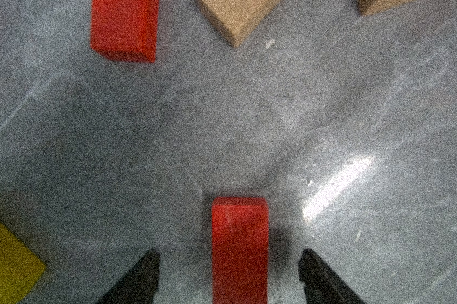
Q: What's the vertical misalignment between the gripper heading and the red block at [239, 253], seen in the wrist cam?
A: 0.004 m up
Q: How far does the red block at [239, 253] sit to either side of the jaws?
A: 0.003 m to the right
